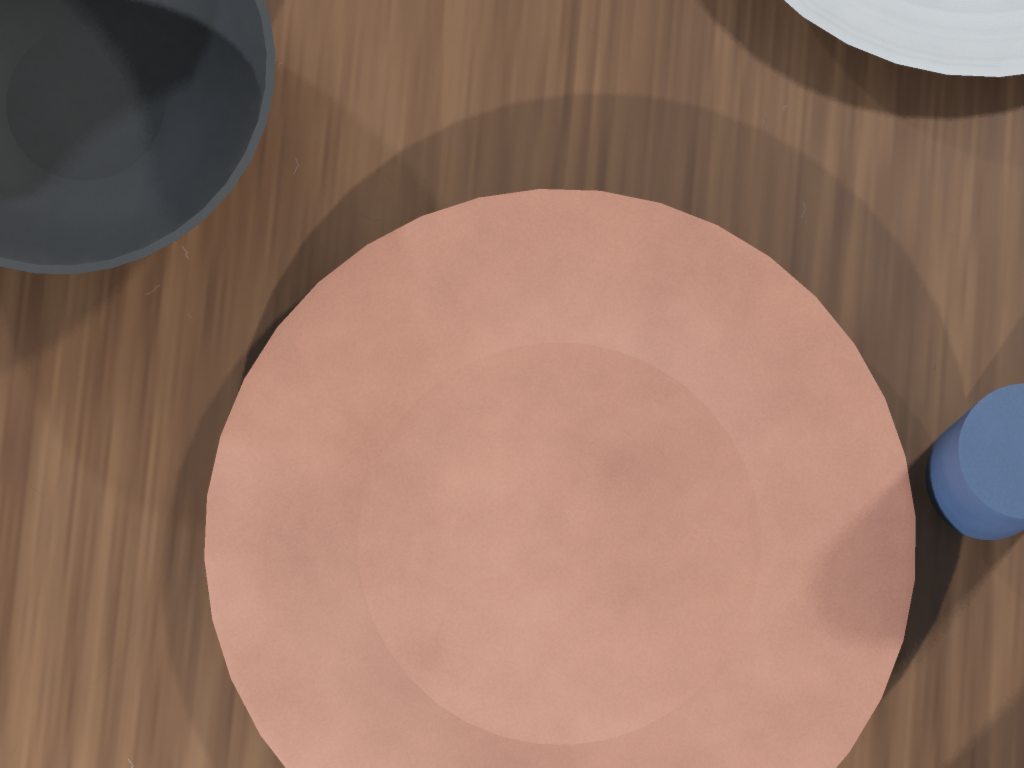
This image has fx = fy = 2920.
What depth would a depth sensor at the camera report for the plate seen at (560, 503)?
1) 1.559 meters
2) 2.387 meters
3) 1.018 meters
4) 3.655 meters
=> 3) 1.018 meters
How far does point (619, 370) lie from the point of view of this shot?
1) 2.165 meters
2) 1.025 meters
=> 2) 1.025 meters
Point (758, 425) is less than 0.5 meters from camera, true?
1) No
2) Yes
=> 1) No
